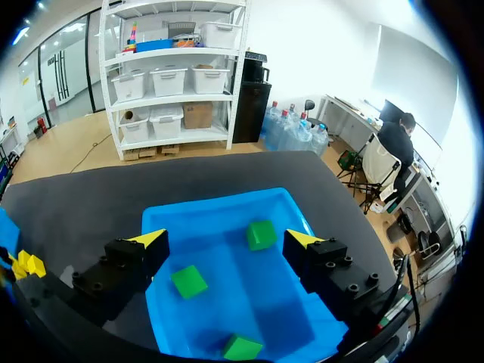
Measured across, the green cube comes to 0.037 meters.
